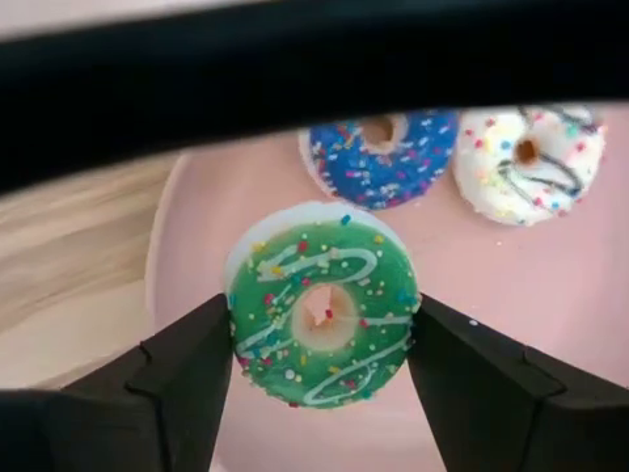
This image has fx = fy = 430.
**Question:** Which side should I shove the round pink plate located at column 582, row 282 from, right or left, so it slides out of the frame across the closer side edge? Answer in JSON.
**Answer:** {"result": "left"}

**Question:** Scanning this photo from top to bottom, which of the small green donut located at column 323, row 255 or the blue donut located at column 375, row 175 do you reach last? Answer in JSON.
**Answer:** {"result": "the small green donut"}

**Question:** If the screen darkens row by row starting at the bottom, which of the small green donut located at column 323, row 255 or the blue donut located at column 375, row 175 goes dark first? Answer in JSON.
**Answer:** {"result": "the small green donut"}

